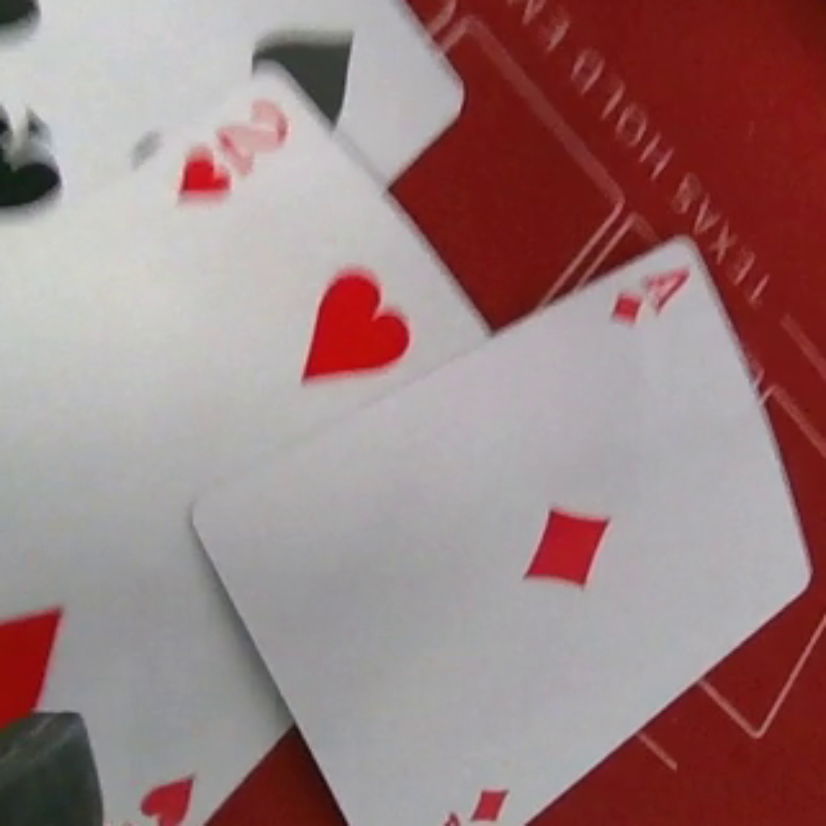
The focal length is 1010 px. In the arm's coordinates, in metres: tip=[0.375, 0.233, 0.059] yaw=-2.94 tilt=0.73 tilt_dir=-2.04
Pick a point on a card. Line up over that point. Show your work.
Card: at (477, 577)
Spot straight below the gripper: (360, 711)
Error right in the image ≈ 0.016 m
Error up in the image ≈ 0.016 m
Image right, in the arm's axes = (cos(yaw), sin(yaw)) = (cos(-2.94), sin(-2.94)) = (-0.980, -0.200)
Image up, in the arm's axes = (-sin(yaw), cos(yaw)) = (0.200, -0.980)
Move = error right × image right + error up × image up = 0.016 × (-0.980, -0.200) + 0.016 × (0.200, -0.980) = (-0.012, -0.019) m
Target = tip + move = (0.375, 0.233) + (-0.012, -0.019) = (0.363, 0.214) m
Distance to move = √((-0.012)² + (-0.019)²) = 0.022 m
Lined up to begin with (within 0.02 m)? 0.022 ≥ 0.02, so no
